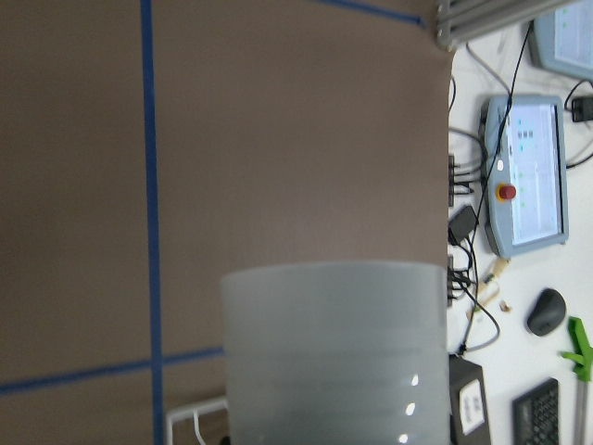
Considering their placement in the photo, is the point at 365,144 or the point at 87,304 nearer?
the point at 87,304

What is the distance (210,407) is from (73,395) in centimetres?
13.0

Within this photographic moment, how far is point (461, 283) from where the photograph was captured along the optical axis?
26.97 inches

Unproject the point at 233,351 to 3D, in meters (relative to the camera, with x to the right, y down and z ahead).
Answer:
(-0.020, 0.041, 0.135)

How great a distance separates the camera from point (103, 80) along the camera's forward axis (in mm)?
383

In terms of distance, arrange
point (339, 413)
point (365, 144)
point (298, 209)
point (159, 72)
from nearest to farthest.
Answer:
point (339, 413)
point (159, 72)
point (298, 209)
point (365, 144)

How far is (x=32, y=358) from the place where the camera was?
1.201 feet

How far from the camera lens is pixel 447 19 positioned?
1.815 feet

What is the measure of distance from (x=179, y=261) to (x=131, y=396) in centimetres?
13.4

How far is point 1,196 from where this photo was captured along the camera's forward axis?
35.0 centimetres

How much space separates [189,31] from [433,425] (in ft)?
1.343

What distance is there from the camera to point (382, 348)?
117 millimetres

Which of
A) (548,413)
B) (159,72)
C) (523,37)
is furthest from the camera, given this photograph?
(548,413)

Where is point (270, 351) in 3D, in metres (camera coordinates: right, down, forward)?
(-0.008, 0.038, 0.124)

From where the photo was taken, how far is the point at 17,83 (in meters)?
0.351

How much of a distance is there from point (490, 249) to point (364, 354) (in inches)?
30.25

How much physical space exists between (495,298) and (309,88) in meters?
0.579

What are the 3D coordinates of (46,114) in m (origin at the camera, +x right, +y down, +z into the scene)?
(-0.213, -0.090, 0.363)

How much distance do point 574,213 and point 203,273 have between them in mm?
868

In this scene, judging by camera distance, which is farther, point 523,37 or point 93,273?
point 523,37

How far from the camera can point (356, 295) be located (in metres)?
0.117

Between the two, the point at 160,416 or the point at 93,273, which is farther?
the point at 160,416

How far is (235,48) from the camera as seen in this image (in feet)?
1.448
